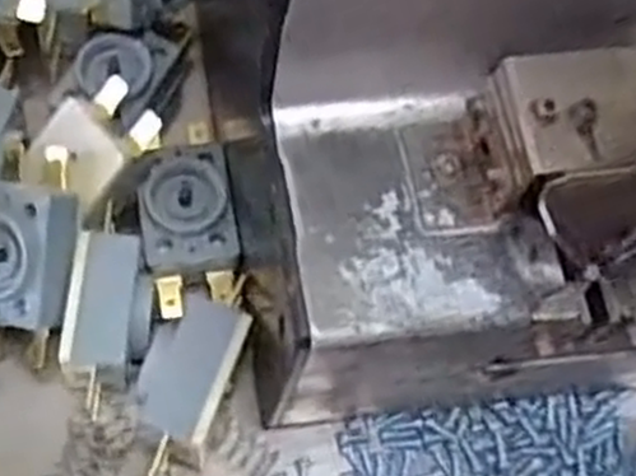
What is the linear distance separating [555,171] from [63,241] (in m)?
0.12

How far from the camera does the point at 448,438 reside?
0.902 feet

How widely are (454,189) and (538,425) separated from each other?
91mm

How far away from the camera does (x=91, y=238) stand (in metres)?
0.26

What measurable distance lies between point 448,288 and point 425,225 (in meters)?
0.01

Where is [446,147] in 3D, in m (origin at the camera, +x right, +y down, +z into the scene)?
(0.027, -0.019, 0.220)

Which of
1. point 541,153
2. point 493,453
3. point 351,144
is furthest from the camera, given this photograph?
point 493,453

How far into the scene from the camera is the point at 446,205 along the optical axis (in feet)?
0.70

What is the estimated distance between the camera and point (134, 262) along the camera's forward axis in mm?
259

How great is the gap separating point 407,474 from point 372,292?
0.08 m

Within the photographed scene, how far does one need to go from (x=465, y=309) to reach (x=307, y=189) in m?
0.04

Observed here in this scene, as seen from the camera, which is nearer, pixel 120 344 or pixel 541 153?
pixel 541 153

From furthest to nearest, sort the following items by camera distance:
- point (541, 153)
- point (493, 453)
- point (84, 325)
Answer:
point (493, 453) > point (84, 325) > point (541, 153)

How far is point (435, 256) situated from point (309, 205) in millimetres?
27

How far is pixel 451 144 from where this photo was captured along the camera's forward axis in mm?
221

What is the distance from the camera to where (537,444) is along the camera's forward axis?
10.91 inches

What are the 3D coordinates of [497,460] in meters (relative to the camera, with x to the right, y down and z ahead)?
(0.046, 0.058, 0.274)

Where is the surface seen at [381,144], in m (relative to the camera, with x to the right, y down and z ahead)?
(0.013, -0.020, 0.219)

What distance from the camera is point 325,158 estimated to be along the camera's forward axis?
0.709 ft

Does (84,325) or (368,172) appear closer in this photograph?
(368,172)

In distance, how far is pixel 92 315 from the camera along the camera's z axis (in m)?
0.25

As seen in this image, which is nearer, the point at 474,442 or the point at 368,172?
the point at 368,172

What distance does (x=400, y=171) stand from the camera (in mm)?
217
